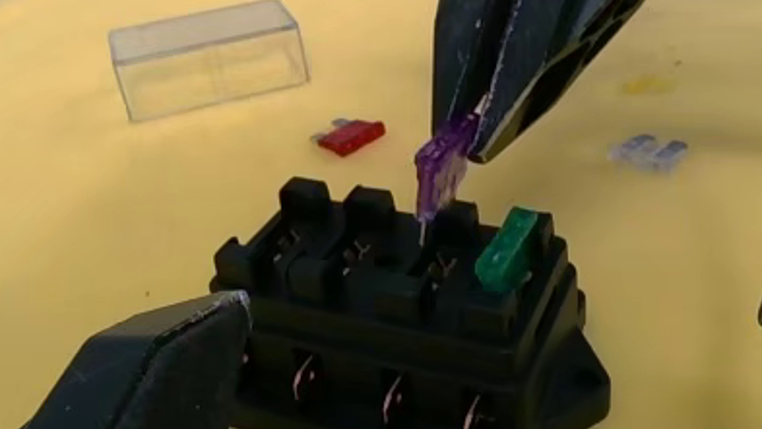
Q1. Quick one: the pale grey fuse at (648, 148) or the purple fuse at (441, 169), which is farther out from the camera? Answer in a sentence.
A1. Ranking the purple fuse at (441, 169) and the pale grey fuse at (648, 148) by depth, the farther comes out as the pale grey fuse.

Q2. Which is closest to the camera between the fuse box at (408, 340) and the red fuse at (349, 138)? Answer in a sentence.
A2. The fuse box at (408, 340) and the red fuse at (349, 138) differ in depth, and the closer of them is the fuse box.

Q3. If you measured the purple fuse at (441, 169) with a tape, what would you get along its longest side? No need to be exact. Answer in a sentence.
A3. The overall length of the purple fuse at (441, 169) works out to 2 cm.

